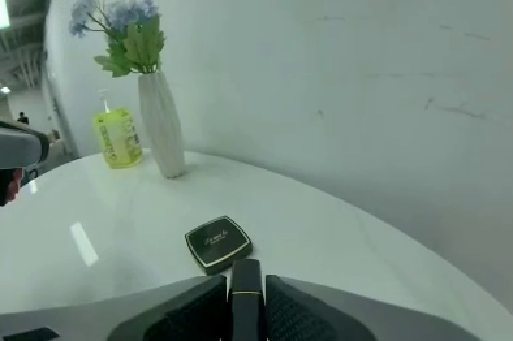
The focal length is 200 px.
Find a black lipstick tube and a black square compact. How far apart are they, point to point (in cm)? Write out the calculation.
Black lipstick tube: pixel (244, 315), depth ~ 9.6 cm
Black square compact: pixel (219, 242), depth ~ 22.4 cm
Difference in the image plane ~ 3.1 cm
Depth difference = 22.4 - 9.6 = 12.8 cm
Total distance = sqrt(difference in the image plane**2 + depth difference**2) = sqrt(3.1**2 + 12.8**2) = 13.2 cm
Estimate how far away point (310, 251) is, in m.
0.227
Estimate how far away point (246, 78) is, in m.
0.356
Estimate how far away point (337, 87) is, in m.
0.269
